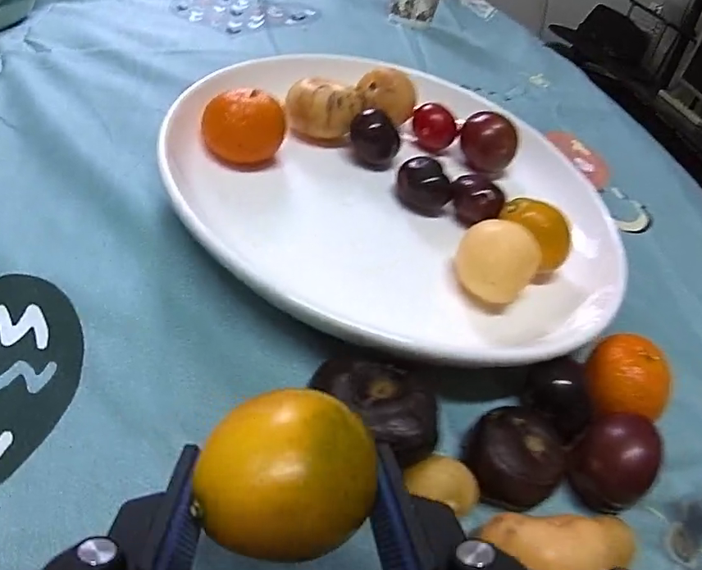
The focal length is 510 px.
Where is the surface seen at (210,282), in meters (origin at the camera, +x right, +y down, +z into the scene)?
(-0.060, -0.001, 0.209)

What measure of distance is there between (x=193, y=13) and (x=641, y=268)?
1.559 ft

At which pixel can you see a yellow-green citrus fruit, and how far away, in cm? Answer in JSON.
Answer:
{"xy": [284, 474], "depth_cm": 9.0}

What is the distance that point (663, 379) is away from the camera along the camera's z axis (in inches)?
7.56

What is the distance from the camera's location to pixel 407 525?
85 mm

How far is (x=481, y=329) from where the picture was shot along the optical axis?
22.3cm

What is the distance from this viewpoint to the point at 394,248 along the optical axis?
9.75 inches

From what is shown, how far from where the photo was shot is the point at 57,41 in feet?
1.185

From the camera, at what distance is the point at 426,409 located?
0.544ft

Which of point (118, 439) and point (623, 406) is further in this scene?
point (623, 406)

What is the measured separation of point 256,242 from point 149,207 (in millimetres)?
60

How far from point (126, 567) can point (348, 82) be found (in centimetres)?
32.8

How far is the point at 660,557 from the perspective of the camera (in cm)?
16.5

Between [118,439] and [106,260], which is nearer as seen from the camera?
[118,439]

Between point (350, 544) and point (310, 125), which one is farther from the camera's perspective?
point (310, 125)

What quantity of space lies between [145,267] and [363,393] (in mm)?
111

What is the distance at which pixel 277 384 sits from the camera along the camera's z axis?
183mm

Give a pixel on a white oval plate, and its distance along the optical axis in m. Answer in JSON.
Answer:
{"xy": [343, 266], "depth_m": 0.228}

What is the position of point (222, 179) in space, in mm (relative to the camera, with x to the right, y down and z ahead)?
(-64, -55, 248)
